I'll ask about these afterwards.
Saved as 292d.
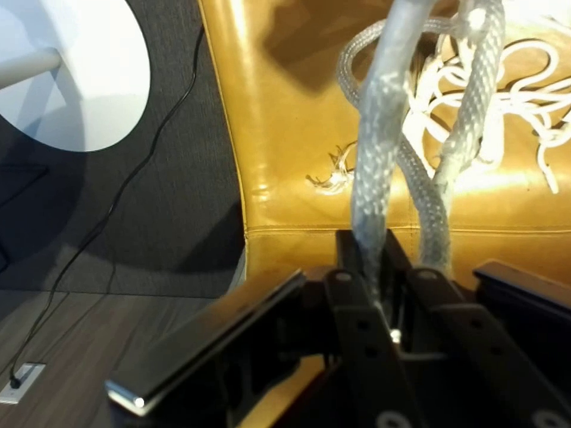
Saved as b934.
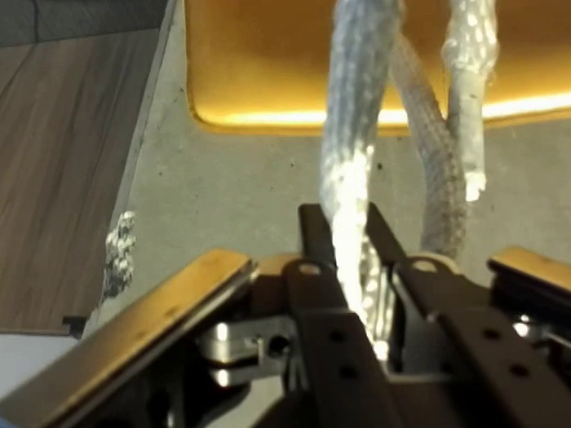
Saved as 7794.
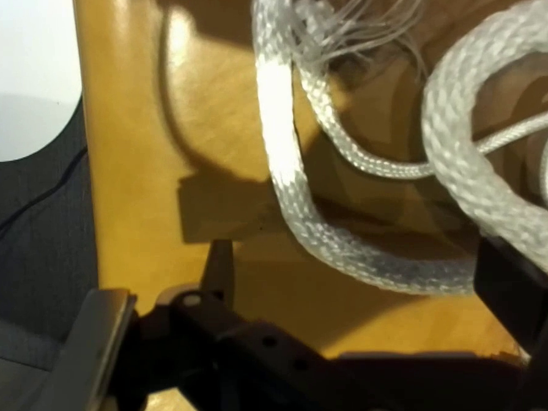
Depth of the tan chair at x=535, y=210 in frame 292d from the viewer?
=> 0.50 meters
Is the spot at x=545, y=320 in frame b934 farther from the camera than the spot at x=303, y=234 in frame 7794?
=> no
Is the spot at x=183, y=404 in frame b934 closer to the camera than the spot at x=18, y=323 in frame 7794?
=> yes
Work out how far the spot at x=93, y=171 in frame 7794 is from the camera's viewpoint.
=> 0.21 meters
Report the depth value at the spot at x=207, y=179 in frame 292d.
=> 1.44 meters
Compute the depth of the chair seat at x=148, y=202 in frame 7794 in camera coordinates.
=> 0.21 meters
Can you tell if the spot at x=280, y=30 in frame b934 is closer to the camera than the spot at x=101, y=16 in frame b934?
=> yes
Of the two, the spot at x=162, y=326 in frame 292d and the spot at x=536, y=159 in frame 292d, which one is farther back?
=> the spot at x=162, y=326 in frame 292d
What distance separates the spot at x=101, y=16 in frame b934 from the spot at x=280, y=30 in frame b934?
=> 1.37 meters
